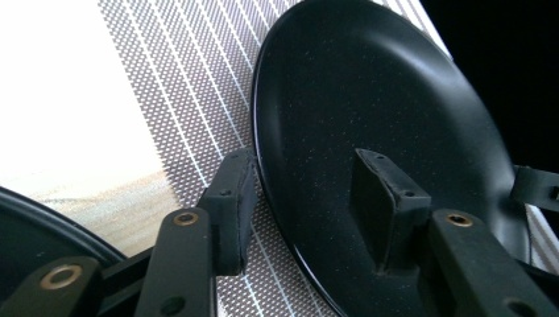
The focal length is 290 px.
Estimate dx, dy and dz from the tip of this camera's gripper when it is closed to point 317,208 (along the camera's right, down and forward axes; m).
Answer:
(0.008, 0.016, 0.021)

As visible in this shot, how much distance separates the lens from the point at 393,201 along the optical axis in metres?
0.07

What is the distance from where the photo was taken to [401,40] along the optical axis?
8.29 inches

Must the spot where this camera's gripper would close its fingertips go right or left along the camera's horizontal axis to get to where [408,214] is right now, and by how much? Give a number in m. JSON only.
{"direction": "right", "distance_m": 0.023}

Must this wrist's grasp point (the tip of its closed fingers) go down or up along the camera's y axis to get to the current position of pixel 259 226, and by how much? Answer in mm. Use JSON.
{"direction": "down", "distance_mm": 24}

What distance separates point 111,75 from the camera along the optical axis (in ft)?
0.40

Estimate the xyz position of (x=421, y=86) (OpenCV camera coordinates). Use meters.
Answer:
(0.108, -0.055, 0.218)

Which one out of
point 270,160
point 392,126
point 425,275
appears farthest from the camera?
point 392,126

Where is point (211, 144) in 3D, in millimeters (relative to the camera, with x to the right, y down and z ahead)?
(-32, -7, 134)

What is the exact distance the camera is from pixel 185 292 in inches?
1.96

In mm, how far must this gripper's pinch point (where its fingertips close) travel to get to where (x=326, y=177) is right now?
41

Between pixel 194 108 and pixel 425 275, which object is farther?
pixel 194 108

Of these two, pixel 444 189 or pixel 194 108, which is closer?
pixel 194 108

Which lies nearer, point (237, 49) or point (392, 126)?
point (237, 49)

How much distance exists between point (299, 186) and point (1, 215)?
100 mm

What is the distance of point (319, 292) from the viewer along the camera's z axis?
3.61 inches

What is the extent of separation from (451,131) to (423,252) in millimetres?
180

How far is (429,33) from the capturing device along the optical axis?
283 mm

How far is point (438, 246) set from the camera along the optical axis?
64 millimetres

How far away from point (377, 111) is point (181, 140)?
0.13 metres

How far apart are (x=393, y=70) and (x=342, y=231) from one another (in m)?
0.13

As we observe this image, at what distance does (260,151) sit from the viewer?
0.331ft

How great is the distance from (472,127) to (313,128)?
0.463 ft

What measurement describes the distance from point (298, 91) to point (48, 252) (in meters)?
0.13

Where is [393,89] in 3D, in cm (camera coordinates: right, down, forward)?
(8.2, -5.0, 20.7)

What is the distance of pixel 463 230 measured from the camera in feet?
0.21

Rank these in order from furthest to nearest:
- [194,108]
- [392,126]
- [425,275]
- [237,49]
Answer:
[392,126], [237,49], [194,108], [425,275]
